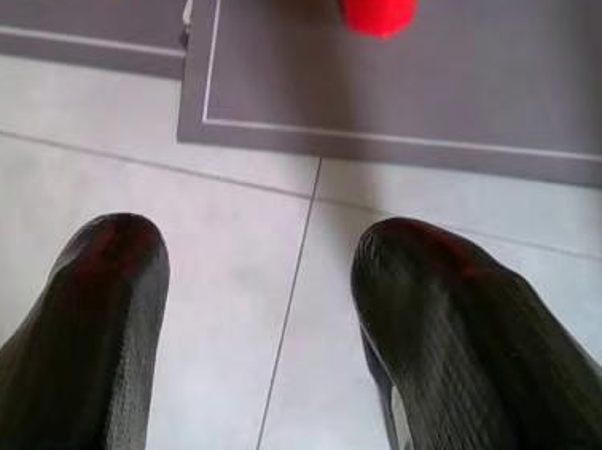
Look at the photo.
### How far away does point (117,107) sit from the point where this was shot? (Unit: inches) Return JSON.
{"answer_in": 26.0}

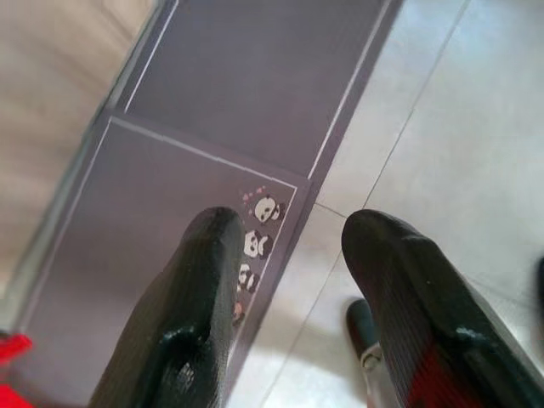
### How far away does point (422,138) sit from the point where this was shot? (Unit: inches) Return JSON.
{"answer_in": 25.0}

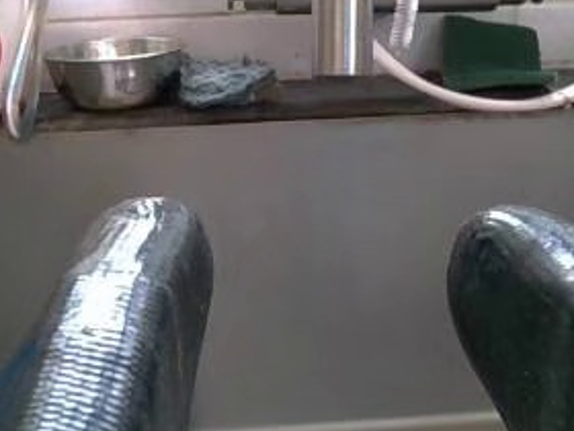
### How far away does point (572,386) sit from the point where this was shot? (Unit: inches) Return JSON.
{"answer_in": 2.8}

